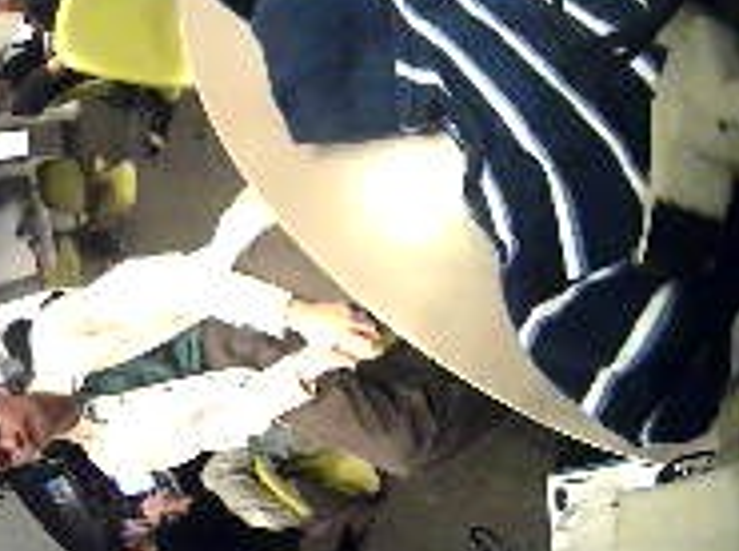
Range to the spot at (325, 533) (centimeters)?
I'd estimate 87.7 centimeters.

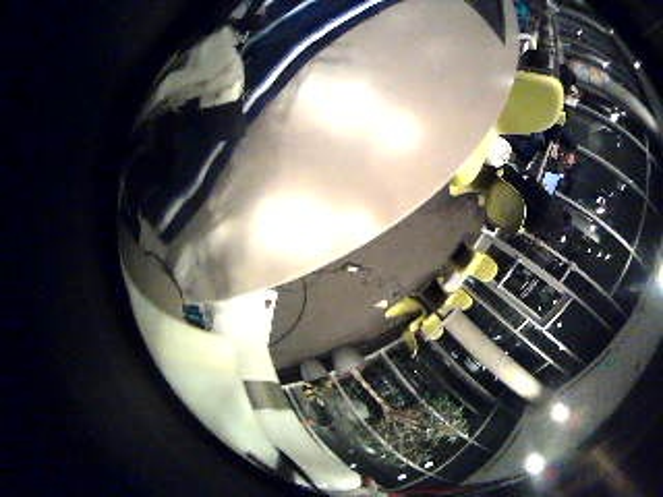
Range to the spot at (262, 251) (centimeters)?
I'd estimate 9.9 centimeters.

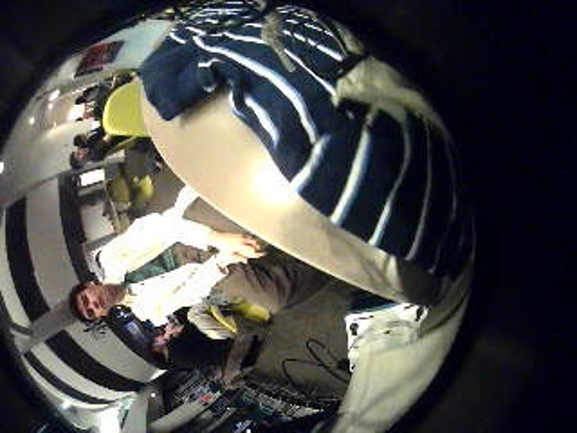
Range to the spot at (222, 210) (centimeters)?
I'd estimate 14.0 centimeters.

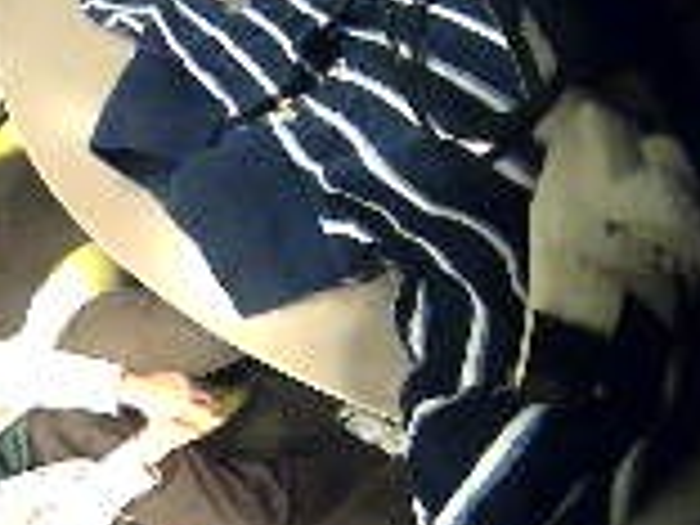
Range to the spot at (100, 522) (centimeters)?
I'd estimate 35.2 centimeters.

